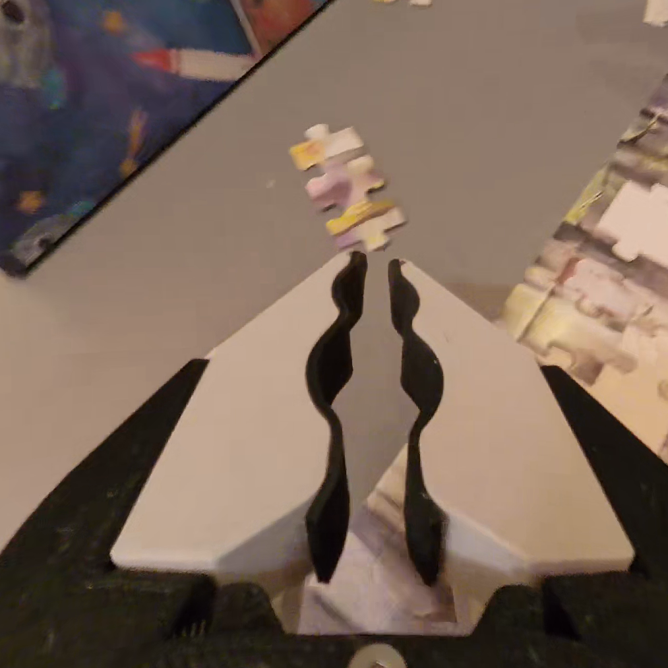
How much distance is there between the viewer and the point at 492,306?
0.681 ft

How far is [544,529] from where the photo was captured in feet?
0.218

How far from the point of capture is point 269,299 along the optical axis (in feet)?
0.697

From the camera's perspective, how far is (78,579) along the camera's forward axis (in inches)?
2.62

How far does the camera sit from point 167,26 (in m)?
0.221

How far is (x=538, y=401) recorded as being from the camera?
0.085m

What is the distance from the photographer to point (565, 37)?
10.59 inches

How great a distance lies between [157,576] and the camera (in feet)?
0.219
